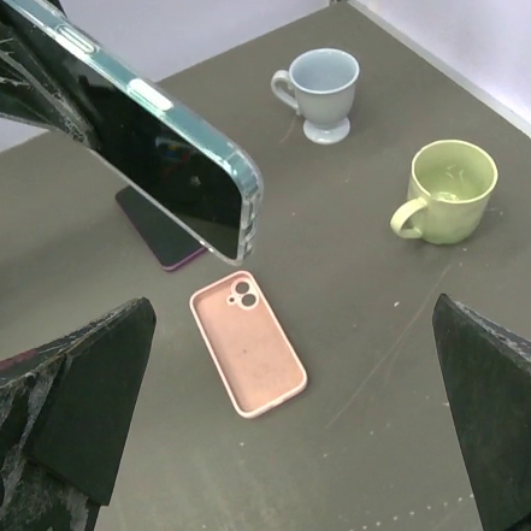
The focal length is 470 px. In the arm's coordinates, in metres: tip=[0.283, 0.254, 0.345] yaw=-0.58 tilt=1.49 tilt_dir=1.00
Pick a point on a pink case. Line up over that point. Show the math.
Pink case: at (259, 365)
Where the gripper would land: (314, 482)
Gap right in the picture: about -0.055 m
Gap up in the picture: about 0.107 m
Picture right, in the arm's axes = (cos(yaw), sin(yaw)) = (cos(-0.58), sin(-0.58)) = (0.836, -0.548)
Picture up, in the arm's axes = (-sin(yaw), cos(yaw)) = (0.548, 0.836)
Move = gap right * picture right + gap up * picture up = -0.055 * (0.836, -0.548) + 0.107 * (0.548, 0.836) = (0.013, 0.120) m
Goal = tip + move = (0.283, 0.254) + (0.013, 0.120) = (0.296, 0.374) m
Distance to move = sqrt(0.013^2 + 0.120^2) = 0.121 m
Lined up before the move (within 0.02 m)? 0.121 >= 0.02, so no
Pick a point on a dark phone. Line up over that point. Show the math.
Dark phone: at (173, 247)
Where the gripper would land: (314, 482)
Gap right in the picture: about -0.164 m
Gap up in the picture: about 0.250 m
Picture right, in the arm's axes = (cos(yaw), sin(yaw)) = (cos(-0.58), sin(-0.58)) = (0.836, -0.548)
Picture up, in the arm's axes = (-sin(yaw), cos(yaw)) = (0.548, 0.836)
Move = gap right * picture right + gap up * picture up = -0.164 * (0.836, -0.548) + 0.250 * (0.548, 0.836) = (0.000, 0.299) m
Goal = tip + move = (0.283, 0.254) + (0.000, 0.299) = (0.283, 0.553) m
Distance to move = sqrt(0.000^2 + 0.299^2) = 0.299 m
Lined up before the move (within 0.02 m)? 0.299 >= 0.02, so no
